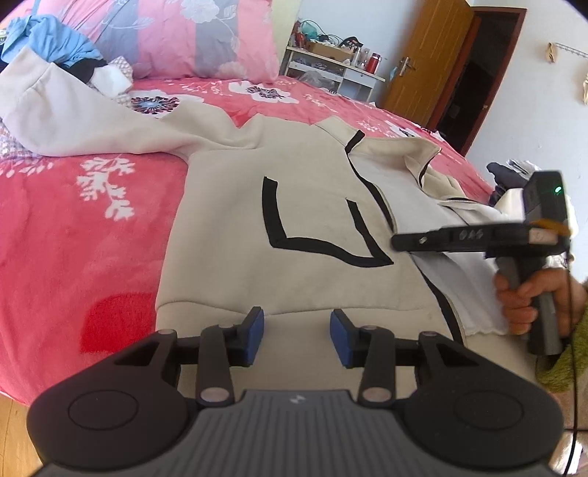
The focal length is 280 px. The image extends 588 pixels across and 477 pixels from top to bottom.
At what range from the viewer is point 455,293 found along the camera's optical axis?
0.820 feet

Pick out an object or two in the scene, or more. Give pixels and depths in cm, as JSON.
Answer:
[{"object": "wooden door", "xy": [422, 55], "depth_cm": 181.2}, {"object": "pink floral bed", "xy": [74, 227], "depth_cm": 17.6}, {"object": "beige zip jacket", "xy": [294, 197], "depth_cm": 29.6}, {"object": "cluttered white shelf", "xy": [330, 70], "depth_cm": 191.7}, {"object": "pink quilt", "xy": [183, 33], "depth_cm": 54.4}]

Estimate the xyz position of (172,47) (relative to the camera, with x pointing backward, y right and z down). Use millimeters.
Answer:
(-562, -353, -587)

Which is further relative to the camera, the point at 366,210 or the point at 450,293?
the point at 366,210

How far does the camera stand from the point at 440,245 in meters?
0.242

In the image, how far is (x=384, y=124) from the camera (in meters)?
0.916

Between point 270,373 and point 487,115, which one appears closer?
point 270,373

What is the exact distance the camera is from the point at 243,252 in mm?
194

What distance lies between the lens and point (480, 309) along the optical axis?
0.239 metres

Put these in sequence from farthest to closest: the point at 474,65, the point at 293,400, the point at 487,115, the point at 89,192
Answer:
the point at 474,65, the point at 487,115, the point at 89,192, the point at 293,400

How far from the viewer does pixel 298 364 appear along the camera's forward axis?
0.468 ft

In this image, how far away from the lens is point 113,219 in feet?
0.648

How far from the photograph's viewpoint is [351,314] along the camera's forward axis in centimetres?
17.6

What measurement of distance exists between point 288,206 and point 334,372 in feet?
0.581

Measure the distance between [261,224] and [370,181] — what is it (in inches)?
10.12

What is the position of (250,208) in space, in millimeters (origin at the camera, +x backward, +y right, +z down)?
(-241, -41, -39)

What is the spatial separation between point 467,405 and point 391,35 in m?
2.952

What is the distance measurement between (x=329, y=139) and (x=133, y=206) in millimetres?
375
